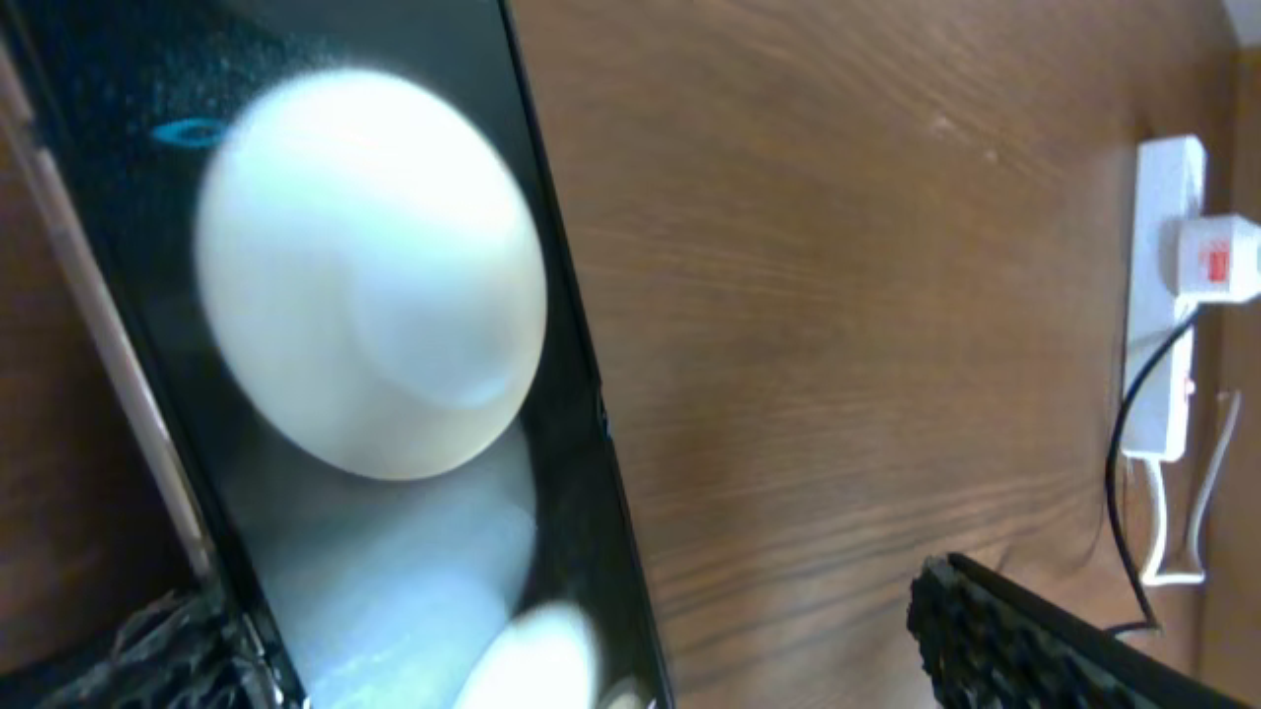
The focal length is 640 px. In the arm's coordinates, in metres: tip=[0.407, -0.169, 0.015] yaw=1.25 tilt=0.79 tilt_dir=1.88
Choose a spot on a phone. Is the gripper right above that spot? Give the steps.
Phone: at (132, 75)
Where the gripper would land: (535, 539)
Gap right in the picture ~ -0.057 m
Gap up in the picture ~ 0.065 m
Picture right, in the arm's axes = (cos(yaw), sin(yaw)) = (cos(1.25), sin(1.25)) = (0.315, 0.949)
Picture up, in the arm's axes = (-sin(yaw), cos(yaw)) = (-0.949, 0.315)
Move = gap right * picture right + gap up * picture up = -0.057 * (0.315, 0.949) + 0.065 * (-0.949, 0.315) = (-0.080, -0.034) m
New position = tip + move = (0.407, -0.169) + (-0.080, -0.034) = (0.327, -0.203) m
Length of the move = sqrt((-0.080)**2 + (-0.034)**2) = 0.087 m
Lined up (within 0.02 m)? 0.087 >= 0.02, so no
